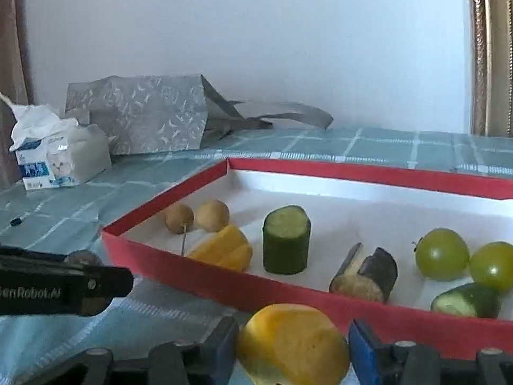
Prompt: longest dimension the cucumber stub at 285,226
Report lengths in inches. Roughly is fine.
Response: 2 inches

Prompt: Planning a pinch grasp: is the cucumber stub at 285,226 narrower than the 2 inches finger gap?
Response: yep

